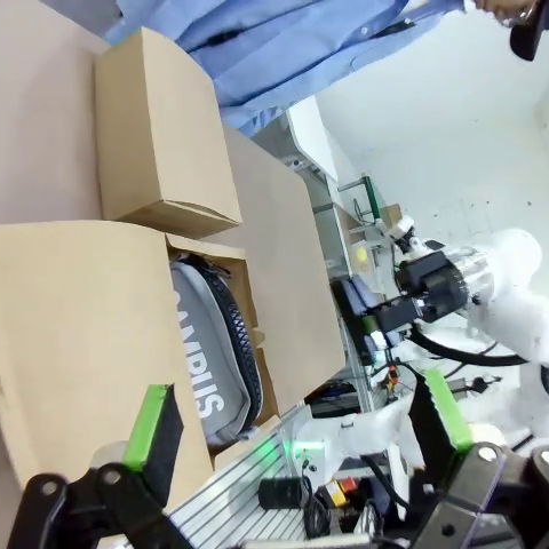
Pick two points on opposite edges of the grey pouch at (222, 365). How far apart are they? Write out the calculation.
Actual size ≈ 20.7 cm
Edge pixels: (198, 256), (238, 436)
Size in the image = √((238 − 198)² + (436 − 256)²) = 184 px
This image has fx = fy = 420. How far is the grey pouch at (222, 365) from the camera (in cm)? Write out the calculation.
Depth = focal length × actual size / size in the image = 420 × 20.7 / 184 = 47.2 cm
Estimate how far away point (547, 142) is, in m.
2.827
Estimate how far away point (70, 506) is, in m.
0.085
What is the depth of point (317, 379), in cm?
95.0
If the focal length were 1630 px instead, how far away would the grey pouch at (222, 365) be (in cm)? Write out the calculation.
Depth = focal length × actual size / size in the image = 1630 × 20.7 / 184 = 183.4 cm
